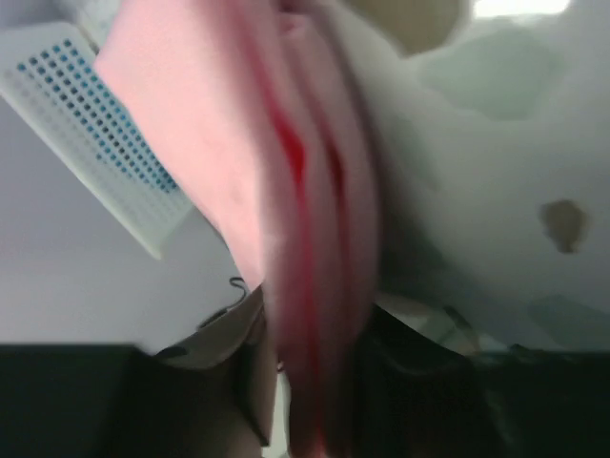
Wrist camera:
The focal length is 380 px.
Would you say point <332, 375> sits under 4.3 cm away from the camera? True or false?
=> false
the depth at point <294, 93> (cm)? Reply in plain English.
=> The estimated depth of point <294, 93> from the camera is 9.0 cm.
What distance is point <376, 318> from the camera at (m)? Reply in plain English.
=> The camera sees point <376, 318> at a depth of 0.096 m.
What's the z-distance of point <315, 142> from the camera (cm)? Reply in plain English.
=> Point <315, 142> has a depth from the camera of 9.2 cm.
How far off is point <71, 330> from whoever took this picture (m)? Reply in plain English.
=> Along the camera's viewing axis, point <71, 330> is 0.790 m out.
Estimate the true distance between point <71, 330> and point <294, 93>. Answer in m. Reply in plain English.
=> The actual distance between point <71, 330> and point <294, 93> is close to 0.897 m.
